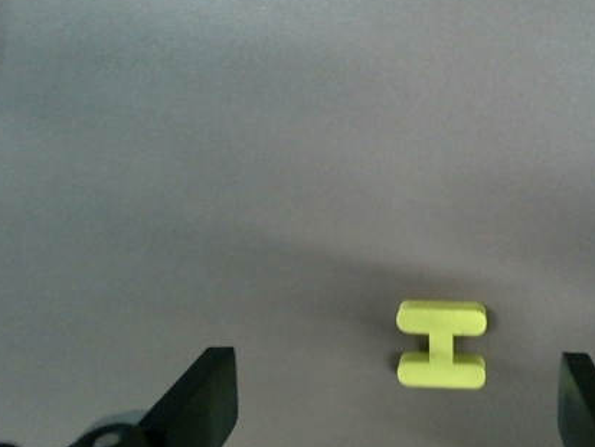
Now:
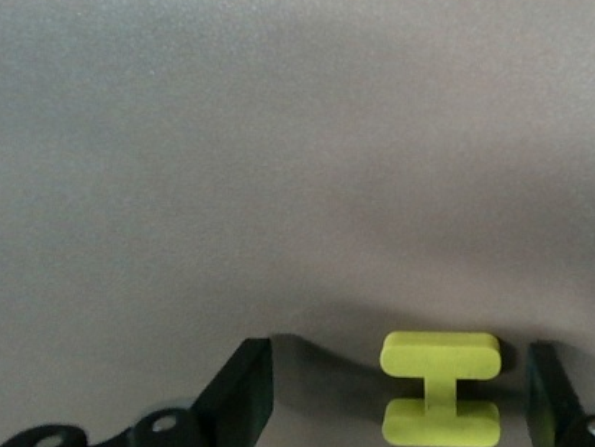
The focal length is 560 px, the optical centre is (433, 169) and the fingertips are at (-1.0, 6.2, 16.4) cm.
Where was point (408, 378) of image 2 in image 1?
[417, 334]
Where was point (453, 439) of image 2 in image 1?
[450, 381]
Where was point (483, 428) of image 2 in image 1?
[472, 373]
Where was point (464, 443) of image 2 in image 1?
[458, 384]
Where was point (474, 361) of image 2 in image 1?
[466, 321]
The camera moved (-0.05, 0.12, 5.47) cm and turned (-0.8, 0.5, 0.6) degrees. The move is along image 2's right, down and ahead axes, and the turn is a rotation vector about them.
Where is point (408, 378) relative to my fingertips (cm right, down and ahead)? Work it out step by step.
In image 1: (417, 334)
Lens distortion: small
Corrected for the turn = (417, 334) rotated by (0.8, -0.5, -0.6) degrees = (414, 326)
Shift in y = 326 - 378 = -52 px
Pixels from centre = 326 - 169 = 157 px
Depth = (focal length × move down - pixels from centre × move ahead) / shift = (560 × 0.12 - 157 × 5.47) / (-52) = (67.2 - 858.79) / (-52) = -791.59 / (-52) = 15.2 cm
Right of the camera = (x - centre x) × depth / focal length = (408 - 433) × 15.2 / 560 = -0.7 cm
Down from the camera = (y - centre y) × depth / focal length = (378 - 169) × 15.2 / 560 = 5.7 cm
From the fingertips = (right, down, depth) - fingertips = (-0.7, 5.7, 15.2) - (-1.0, 6.2, 16.4) = (0.3, -0.5, -1.2) cm
Is that point where the fingertips would close? yes
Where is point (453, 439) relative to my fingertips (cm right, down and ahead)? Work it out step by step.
In image 1: (450, 381)
Lens distortion: small
Corrected for the turn = (450, 381) rotated by (0.8, -0.5, -0.6) degrees = (447, 372)
Shift in y = 372 - 439 = -67 px
Pixels from centre = 372 - 169 = 203 px
Depth = (focal length × move down - pixels from centre × move ahead) / shift = (560 × 0.12 - 203 × 5.47) / (-67) = (67.2 - 1110.41) / (-67) = -1043.21 / (-67) = 15.6 cm
Right of the camera = (x - centre x) × depth / focal length = (453 - 433) × 15.6 / 560 = 0.6 cm
Down from the camera = (y - centre y) × depth / focal length = (439 - 169) × 15.6 / 560 = 7.5 cm
From the fingertips = (right, down, depth) - fingertips = (0.6, 7.5, 15.6) - (-1.0, 6.2, 16.4) = (1.6, 1.3, -0.8) cm
Is that point where the fingertips would close? maybe
